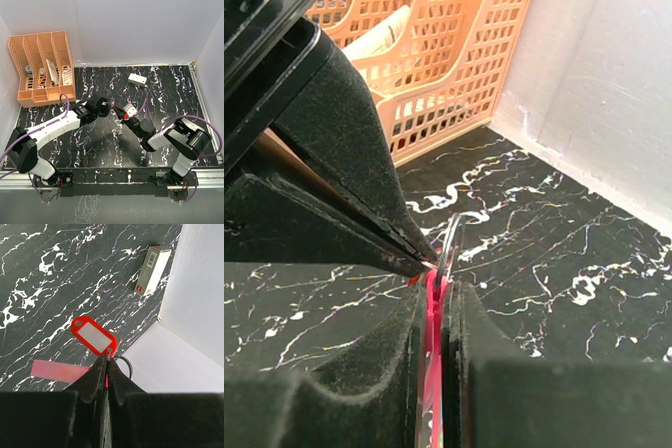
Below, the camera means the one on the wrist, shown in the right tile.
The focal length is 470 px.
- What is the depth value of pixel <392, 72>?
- approx. 566 mm
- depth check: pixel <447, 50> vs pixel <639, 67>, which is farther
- pixel <447, 50>
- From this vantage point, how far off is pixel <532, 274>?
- approx. 424 mm
